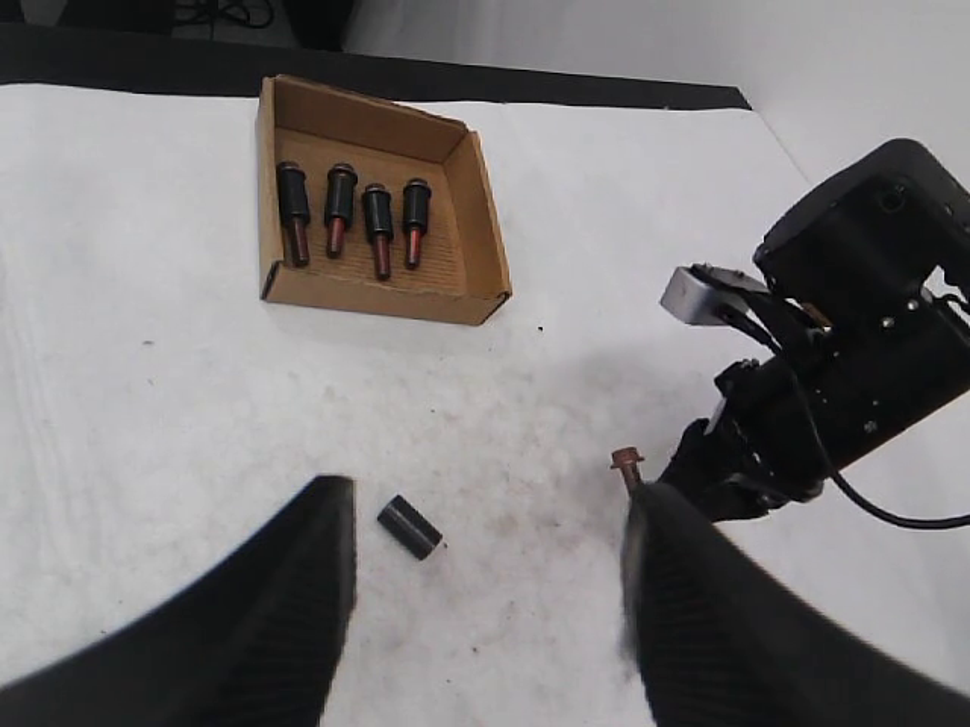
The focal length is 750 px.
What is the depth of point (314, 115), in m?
0.520
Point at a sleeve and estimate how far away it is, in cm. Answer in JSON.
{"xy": [409, 529], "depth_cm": 39.6}
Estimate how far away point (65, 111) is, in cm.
45.4
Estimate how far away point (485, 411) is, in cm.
47.7
